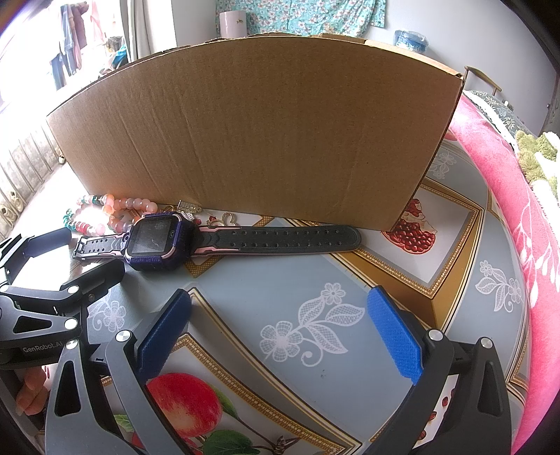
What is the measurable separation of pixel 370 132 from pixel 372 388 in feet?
0.71

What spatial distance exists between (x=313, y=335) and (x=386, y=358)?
7.6 centimetres

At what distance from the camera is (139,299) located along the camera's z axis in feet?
0.63

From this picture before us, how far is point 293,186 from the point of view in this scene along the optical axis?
20.3cm

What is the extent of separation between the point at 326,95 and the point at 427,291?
21.5cm

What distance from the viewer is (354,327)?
0.584 ft

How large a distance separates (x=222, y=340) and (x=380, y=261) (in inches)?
7.10

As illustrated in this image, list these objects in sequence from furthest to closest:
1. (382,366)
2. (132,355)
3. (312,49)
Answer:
(382,366)
(312,49)
(132,355)

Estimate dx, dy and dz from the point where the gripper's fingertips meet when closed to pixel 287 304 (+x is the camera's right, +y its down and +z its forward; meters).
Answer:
(0.008, 0.032, 0.065)

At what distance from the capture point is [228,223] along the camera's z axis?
0.25m

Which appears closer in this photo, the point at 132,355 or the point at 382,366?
the point at 132,355

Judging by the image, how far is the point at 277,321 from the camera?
7.29 inches

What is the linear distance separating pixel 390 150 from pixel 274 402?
0.758ft

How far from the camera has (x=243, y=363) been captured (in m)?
0.16

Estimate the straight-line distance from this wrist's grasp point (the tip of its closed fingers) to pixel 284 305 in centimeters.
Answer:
7.2

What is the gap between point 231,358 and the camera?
0.17 metres

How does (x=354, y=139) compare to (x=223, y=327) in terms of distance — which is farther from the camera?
(x=223, y=327)

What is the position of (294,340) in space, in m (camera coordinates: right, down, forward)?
(0.015, 0.097, 0.175)

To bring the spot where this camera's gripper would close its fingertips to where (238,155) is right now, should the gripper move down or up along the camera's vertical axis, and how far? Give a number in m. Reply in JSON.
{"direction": "up", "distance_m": 0.103}

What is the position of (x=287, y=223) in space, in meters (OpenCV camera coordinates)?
(0.010, -0.010, 0.245)

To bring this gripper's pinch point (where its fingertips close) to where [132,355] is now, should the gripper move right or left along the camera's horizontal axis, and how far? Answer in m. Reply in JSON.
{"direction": "left", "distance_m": 0.070}

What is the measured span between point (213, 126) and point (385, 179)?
15.6cm

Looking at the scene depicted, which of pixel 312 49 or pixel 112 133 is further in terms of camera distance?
pixel 112 133

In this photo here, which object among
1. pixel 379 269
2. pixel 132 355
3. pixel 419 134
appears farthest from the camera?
pixel 379 269

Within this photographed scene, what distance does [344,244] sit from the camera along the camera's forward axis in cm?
21.1

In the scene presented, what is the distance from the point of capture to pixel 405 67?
0.09 meters

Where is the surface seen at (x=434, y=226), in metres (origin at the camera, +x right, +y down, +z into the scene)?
(0.207, -0.007, 0.231)
